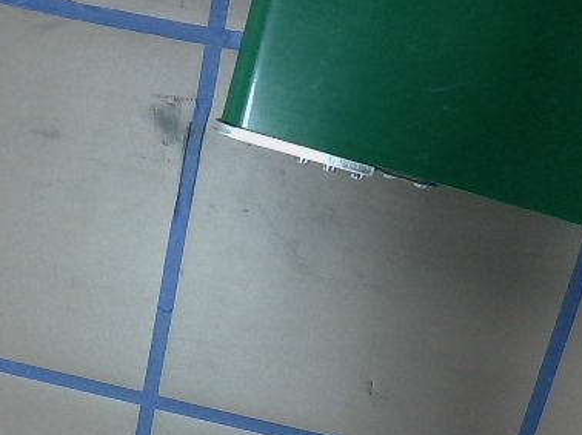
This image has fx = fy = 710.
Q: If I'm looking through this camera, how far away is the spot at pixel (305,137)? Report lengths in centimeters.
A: Roughly 33.6 cm.
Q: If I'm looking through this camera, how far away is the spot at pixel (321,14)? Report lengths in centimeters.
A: Close to 32.6 cm.
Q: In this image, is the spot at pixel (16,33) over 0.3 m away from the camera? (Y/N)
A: Y.
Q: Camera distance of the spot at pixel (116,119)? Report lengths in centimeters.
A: The camera is 41.4 cm from the spot at pixel (116,119).
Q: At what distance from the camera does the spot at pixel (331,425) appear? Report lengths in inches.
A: Estimated at 17.8 in.
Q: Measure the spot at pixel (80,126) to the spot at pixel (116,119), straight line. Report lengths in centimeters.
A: Around 2.2 cm.
